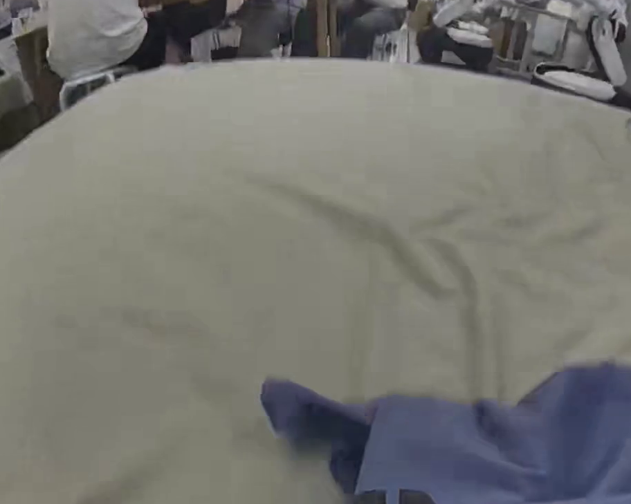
What depth does the camera see point (153, 220) at?
(A) 23.9 cm (B) 57.9 cm (C) 37.2 cm

(C) 37.2 cm

Of the two, point (227, 216) and point (371, 314), which one is farther back?
(A) point (227, 216) (B) point (371, 314)

(A) point (227, 216)

Point (344, 283) is how far from the camera?
(A) 18.8 cm (B) 28.4 cm

(B) 28.4 cm

how far away is point (391, 30) from the camera in this shot
(A) 195.4 cm (B) 77.0 cm (C) 311.2 cm (D) 122.7 cm

(A) 195.4 cm

Could you estimate how far point (475, 217) is from the camera?
(A) 70.0 cm (B) 35.0 cm

(B) 35.0 cm

Report the depth value at point (243, 78).
(A) 81.9 cm (B) 179.0 cm

(A) 81.9 cm

how far is it point (391, 30) to point (243, 78)
(A) 151.4 cm (B) 35.9 cm (C) 58.0 cm (D) 93.7 cm

(A) 151.4 cm

Measure point (371, 314) to point (227, 216), straight line.
(A) 17.9 cm (B) 8.6 cm

(A) 17.9 cm

